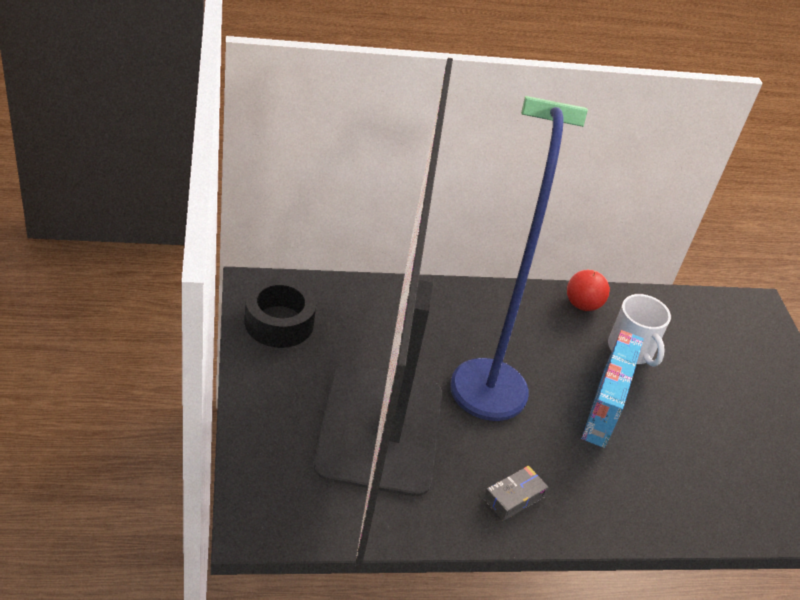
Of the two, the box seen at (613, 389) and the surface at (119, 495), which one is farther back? The surface at (119, 495)
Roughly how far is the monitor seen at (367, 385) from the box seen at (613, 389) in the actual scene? ~0.37 m
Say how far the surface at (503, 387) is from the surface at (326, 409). ~0.28 m
